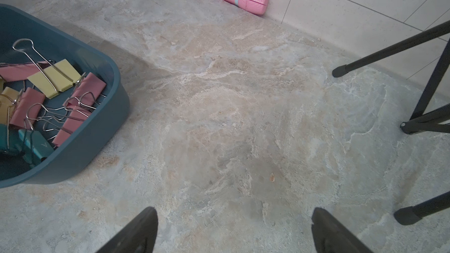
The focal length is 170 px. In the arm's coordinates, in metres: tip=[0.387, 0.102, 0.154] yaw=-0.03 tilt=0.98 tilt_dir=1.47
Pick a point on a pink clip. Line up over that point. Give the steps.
Pink clip: pixel (93, 85)
Spot straight below the gripper: (222, 218)
Offset right in the picture ≈ -0.200 m
Offset up in the picture ≈ 0.158 m
Picture right, in the arm's axes = (cos(yaw), sin(yaw)) = (cos(-0.03), sin(-0.03)) = (1.000, -0.030)
Picture up, in the arm's axes = (-sin(yaw), cos(yaw)) = (0.030, 1.000)
Move = offset right × picture right + offset up × picture up = -0.200 × (1.000, -0.030) + 0.158 × (0.030, 1.000) = (-0.195, 0.164) m
New position = tip + move = (0.387, 0.102) + (-0.195, 0.164) = (0.192, 0.266) m
Distance to move = √((-0.195)² + 0.164²) = 0.255 m
Lined up before moving (within 0.02 m)? 0.255 ≥ 0.02, so no
